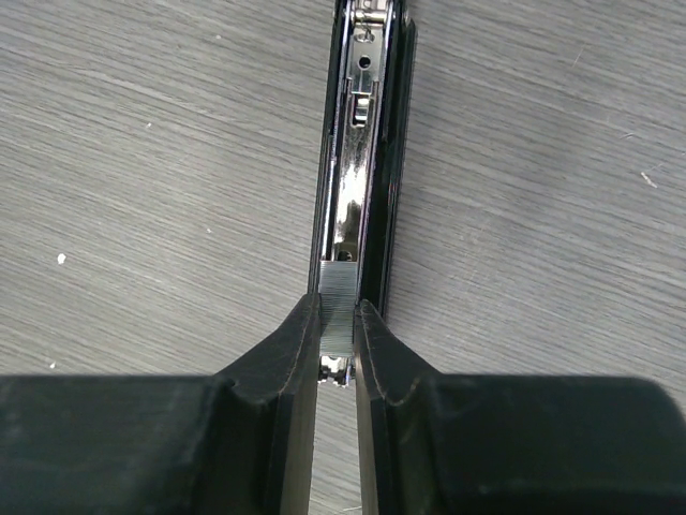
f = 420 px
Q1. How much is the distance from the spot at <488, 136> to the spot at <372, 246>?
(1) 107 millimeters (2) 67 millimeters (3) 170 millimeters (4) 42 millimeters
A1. (2) 67 millimeters

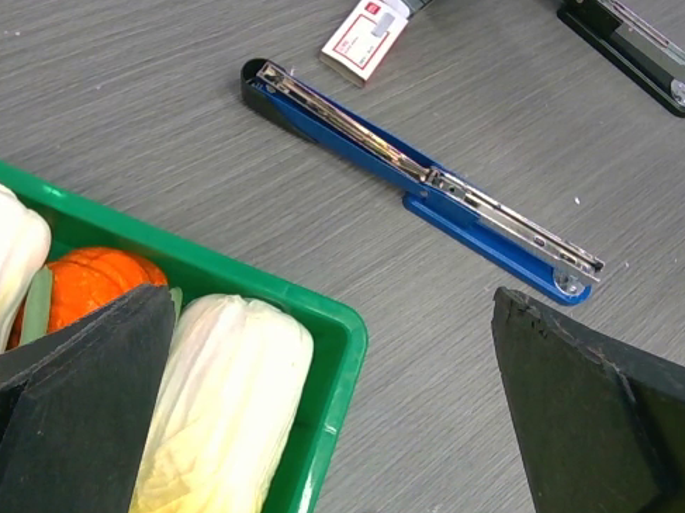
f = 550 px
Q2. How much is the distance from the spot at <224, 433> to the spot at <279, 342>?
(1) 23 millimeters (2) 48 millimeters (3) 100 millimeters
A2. (2) 48 millimeters

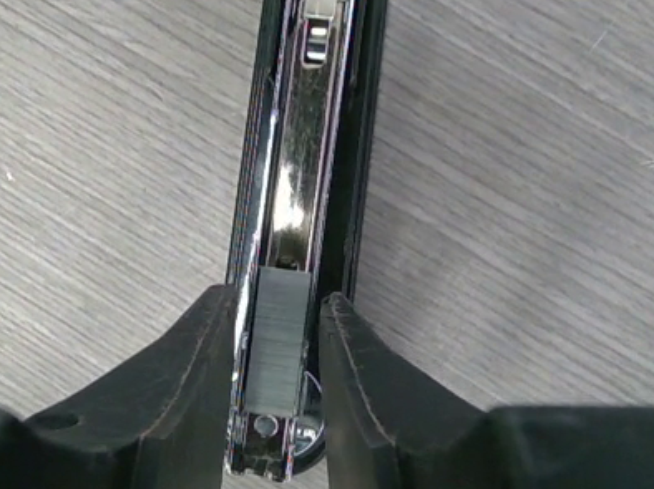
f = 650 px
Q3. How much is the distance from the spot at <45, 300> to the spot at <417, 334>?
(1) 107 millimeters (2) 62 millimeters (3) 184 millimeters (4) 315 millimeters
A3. (1) 107 millimeters

